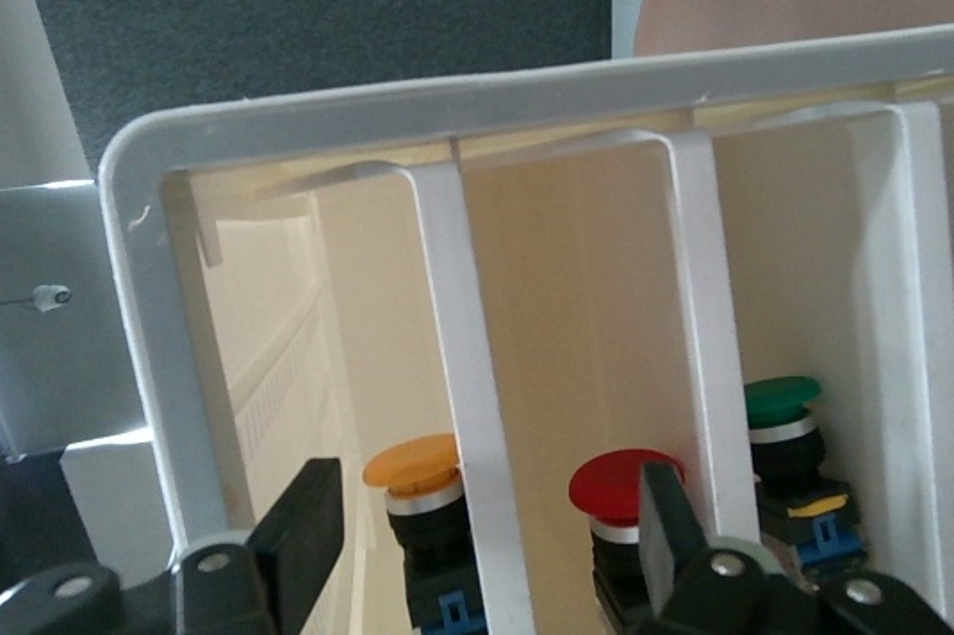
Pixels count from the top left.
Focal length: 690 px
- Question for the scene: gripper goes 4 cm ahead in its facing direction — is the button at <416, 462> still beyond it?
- yes
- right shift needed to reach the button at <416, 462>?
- no
